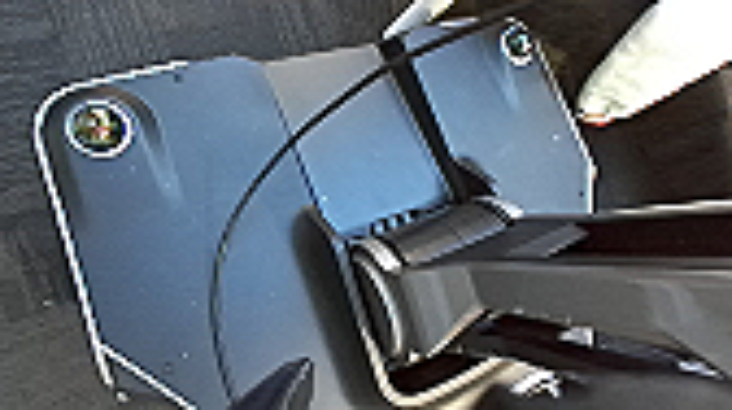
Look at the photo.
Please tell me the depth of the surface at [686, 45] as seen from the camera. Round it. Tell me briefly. The surface at [686, 45] lies at roughly 63 centimeters from the camera.
